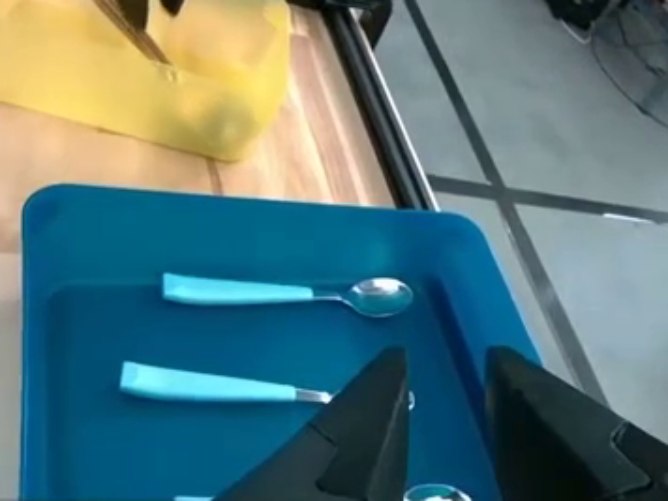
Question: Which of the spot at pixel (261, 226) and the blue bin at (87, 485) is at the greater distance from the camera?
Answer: The spot at pixel (261, 226)

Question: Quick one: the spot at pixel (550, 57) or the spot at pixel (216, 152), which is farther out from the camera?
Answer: The spot at pixel (550, 57)

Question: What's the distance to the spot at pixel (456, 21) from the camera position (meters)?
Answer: 2.72 m

